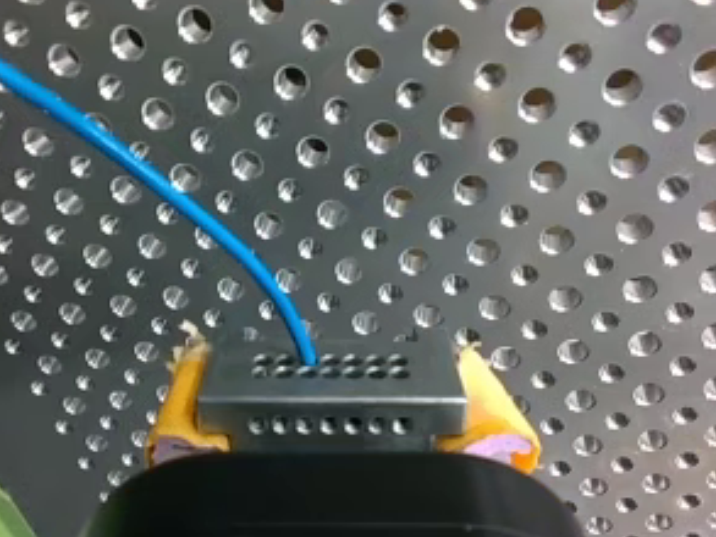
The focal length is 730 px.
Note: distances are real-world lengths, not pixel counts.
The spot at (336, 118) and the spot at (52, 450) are 18.6 cm apart.
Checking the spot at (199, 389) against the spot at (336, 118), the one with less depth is the spot at (199, 389).
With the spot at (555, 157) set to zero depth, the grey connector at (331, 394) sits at -8.4 cm.
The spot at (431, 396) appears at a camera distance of 11.3 cm.
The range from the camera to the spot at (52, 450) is 28.9 cm.
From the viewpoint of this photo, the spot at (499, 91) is 18.9 cm away.
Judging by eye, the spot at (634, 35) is 17.8 cm from the camera.
